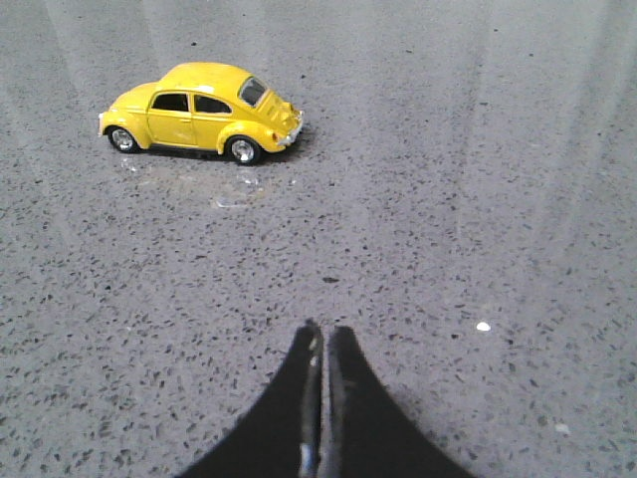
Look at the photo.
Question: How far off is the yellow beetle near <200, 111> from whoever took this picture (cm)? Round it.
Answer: approximately 25 cm

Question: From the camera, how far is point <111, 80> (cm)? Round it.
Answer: approximately 36 cm

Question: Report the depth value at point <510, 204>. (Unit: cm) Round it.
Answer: approximately 22 cm

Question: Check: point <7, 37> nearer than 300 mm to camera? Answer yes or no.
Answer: no

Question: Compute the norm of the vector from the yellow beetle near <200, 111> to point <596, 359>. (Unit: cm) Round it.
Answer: approximately 20 cm

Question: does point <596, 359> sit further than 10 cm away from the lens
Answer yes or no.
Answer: yes

